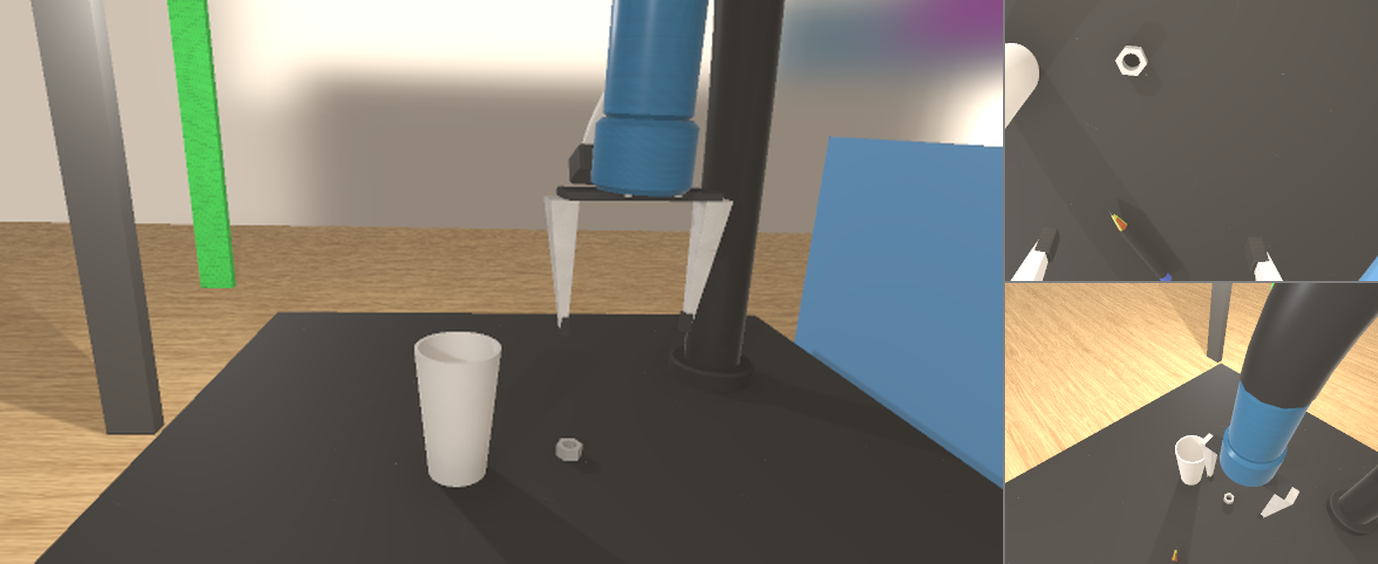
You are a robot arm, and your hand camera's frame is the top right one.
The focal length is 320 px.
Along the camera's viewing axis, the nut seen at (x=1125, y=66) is 9 inches out.
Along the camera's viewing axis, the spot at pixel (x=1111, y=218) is 11 inches out.
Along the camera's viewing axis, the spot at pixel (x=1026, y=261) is 4 inches out.
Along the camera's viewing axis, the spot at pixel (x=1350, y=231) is 13 inches out.
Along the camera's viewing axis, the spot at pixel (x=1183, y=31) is 8 inches out.
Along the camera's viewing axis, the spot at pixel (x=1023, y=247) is 12 inches out.
